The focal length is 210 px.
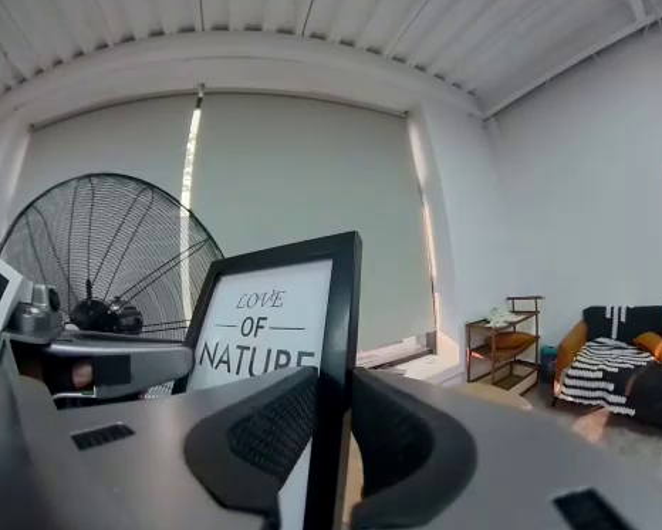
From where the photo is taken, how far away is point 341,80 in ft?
4.88

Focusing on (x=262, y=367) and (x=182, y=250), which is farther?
(x=182, y=250)

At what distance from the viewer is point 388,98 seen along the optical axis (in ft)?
5.58

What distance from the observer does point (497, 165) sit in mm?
2002

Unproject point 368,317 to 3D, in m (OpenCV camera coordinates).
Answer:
(0.285, 0.400, 1.601)

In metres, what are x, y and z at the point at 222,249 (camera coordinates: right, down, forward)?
(-0.703, -0.099, 1.309)

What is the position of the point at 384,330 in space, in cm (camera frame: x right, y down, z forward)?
(41.7, 51.5, 163.5)

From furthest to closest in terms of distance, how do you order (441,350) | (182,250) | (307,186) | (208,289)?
(441,350), (307,186), (182,250), (208,289)

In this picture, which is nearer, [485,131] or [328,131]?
[328,131]

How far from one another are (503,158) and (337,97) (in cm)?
197.4

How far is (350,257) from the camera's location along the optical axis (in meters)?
0.13

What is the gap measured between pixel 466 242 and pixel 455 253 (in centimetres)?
19.5

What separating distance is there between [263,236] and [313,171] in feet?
2.04

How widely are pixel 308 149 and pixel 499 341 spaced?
221.6 cm

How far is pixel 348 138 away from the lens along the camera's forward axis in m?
1.66

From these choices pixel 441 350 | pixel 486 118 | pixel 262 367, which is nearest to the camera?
pixel 262 367

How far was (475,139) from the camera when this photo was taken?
6.247ft

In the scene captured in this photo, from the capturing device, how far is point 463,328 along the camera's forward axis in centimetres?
158.8

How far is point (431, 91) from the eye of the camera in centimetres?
164.4

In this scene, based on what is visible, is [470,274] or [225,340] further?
[470,274]

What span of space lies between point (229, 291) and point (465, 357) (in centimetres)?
201.2

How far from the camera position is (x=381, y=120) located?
70.15 inches

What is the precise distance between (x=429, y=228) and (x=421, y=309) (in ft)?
2.36
